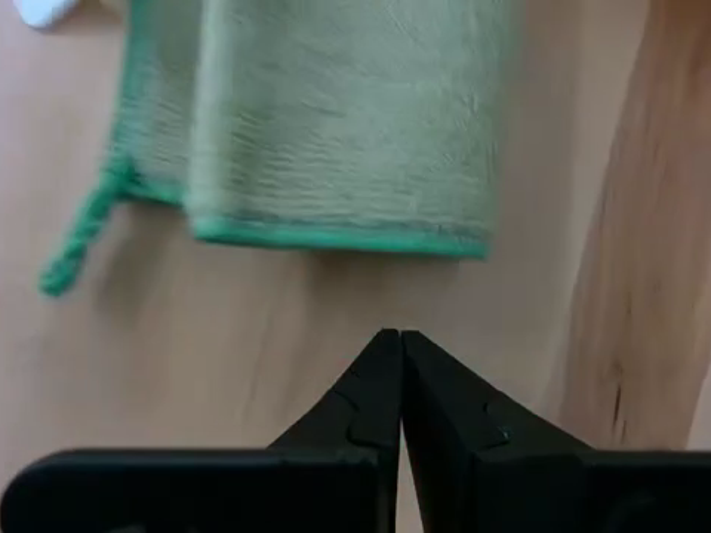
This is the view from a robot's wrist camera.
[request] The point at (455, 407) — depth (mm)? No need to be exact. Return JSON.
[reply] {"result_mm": 69}
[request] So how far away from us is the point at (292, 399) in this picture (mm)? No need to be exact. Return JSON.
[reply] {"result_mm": 125}
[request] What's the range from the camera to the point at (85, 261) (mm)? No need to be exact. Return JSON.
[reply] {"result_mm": 123}
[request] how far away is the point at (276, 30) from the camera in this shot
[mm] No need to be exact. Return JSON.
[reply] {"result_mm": 120}
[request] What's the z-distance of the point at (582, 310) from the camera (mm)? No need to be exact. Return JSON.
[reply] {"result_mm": 131}
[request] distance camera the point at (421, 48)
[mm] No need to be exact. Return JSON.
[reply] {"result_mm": 123}
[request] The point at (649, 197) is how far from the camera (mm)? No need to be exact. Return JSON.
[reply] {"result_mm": 133}
